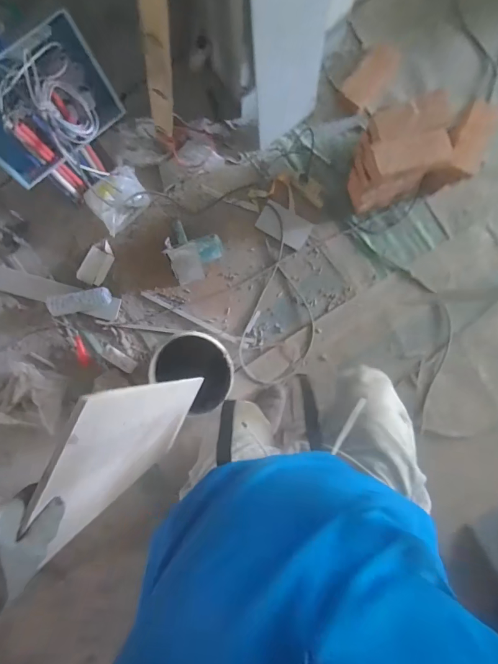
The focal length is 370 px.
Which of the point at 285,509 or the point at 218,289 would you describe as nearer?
the point at 285,509

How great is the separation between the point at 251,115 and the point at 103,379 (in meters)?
1.059

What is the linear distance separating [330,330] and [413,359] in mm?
310

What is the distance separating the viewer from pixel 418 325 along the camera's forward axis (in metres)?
1.357

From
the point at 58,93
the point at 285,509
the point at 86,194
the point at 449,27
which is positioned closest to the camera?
the point at 285,509

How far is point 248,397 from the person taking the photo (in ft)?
4.309

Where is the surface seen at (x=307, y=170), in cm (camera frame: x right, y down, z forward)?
(19.5, -54.5, 132.7)

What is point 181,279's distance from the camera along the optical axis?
1.305m

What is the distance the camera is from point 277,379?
52.13 inches

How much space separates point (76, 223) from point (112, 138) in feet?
1.005

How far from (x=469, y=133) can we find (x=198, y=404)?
1220mm

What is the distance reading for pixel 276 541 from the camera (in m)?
0.283

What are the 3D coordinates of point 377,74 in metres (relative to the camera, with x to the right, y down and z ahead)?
(0.438, -0.880, 1.378)

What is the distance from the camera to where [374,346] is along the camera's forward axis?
1.381 meters

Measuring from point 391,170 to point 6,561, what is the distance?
1.161m

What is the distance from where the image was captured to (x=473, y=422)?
1378mm

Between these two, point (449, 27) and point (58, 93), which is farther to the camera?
point (449, 27)

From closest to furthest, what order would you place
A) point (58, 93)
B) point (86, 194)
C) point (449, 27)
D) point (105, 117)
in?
point (58, 93) → point (105, 117) → point (86, 194) → point (449, 27)

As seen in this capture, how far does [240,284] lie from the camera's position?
4.430ft

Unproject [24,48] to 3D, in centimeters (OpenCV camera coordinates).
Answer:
(-54.5, -67.9, 91.3)

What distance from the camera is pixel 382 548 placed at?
289 millimetres

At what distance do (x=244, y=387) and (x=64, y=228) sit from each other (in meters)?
0.842

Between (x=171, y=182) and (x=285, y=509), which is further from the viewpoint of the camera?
(x=171, y=182)
